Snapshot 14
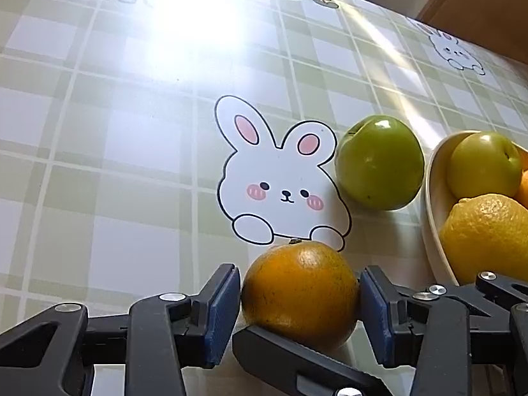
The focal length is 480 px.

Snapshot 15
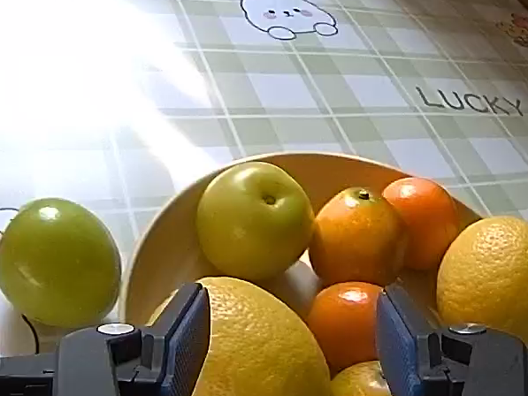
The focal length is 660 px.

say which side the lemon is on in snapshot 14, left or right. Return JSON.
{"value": "right"}
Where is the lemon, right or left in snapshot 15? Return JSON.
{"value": "right"}
